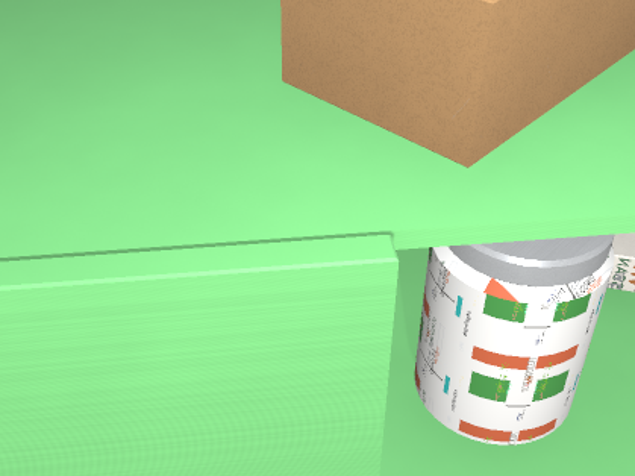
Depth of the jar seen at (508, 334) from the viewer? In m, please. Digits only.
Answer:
0.378
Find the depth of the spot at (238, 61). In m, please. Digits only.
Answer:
0.381
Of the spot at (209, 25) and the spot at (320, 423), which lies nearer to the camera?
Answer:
spot at (320, 423)
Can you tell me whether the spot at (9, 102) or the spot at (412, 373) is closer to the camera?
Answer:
spot at (9, 102)
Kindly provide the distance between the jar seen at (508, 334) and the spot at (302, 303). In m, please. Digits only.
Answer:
0.134
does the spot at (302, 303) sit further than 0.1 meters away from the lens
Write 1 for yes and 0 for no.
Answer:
1
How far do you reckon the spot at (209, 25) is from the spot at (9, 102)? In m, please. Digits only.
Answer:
0.107
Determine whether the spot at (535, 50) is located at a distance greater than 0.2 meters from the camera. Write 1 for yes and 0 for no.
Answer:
1
